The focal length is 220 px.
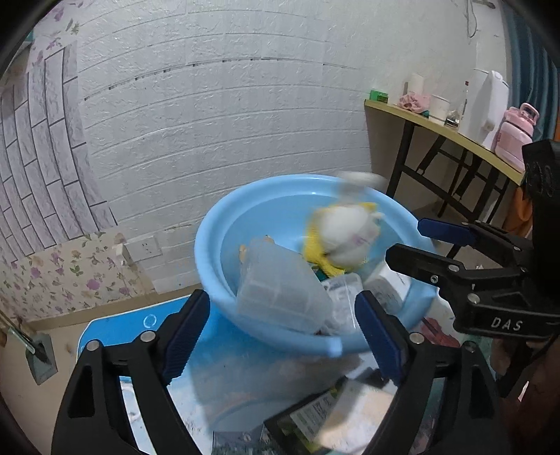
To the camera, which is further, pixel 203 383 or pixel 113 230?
pixel 113 230

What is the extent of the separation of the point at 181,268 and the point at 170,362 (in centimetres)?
77.9

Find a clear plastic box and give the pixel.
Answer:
[280,291]

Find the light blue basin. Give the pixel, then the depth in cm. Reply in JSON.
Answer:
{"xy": [217, 224], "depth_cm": 23.1}

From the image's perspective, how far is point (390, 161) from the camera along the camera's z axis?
2.860ft

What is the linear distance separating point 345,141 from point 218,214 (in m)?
0.65

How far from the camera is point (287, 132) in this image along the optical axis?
1.991 ft

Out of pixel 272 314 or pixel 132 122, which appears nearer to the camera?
pixel 272 314

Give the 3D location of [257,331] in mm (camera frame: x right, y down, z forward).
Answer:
(-16, 63, 129)

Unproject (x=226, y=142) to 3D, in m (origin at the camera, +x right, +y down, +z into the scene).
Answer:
(-0.155, -0.258, 0.552)

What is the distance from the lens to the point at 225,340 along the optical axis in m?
0.21

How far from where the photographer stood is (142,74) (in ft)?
1.06

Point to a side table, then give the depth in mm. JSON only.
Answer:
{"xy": [438, 130], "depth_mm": 421}

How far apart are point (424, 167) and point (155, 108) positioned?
35.69 inches

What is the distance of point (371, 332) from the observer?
0.08m

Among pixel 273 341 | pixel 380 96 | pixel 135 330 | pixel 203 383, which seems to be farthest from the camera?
pixel 380 96

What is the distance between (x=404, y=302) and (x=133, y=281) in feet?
2.86

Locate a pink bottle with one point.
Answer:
[515,137]

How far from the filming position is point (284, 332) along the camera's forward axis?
129mm

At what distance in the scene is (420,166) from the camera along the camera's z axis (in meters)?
0.68

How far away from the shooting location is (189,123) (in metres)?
0.47
